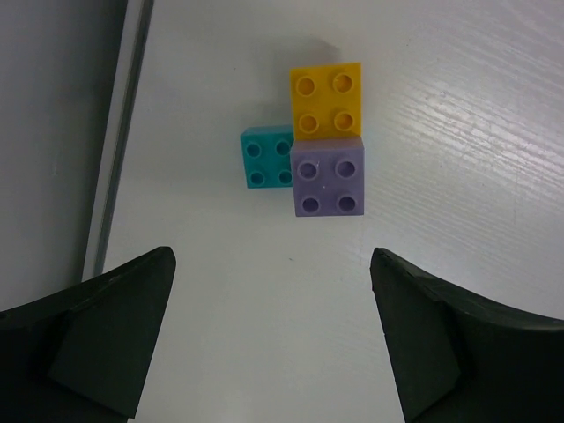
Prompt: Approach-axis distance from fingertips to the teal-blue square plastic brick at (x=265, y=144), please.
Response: Looks like 6.6 centimeters.

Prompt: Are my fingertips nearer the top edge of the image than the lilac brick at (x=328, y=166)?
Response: No.

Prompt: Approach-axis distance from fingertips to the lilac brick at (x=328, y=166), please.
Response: Looks like 3.2 centimeters.

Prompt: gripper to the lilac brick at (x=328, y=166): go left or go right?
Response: Confirmed: right.

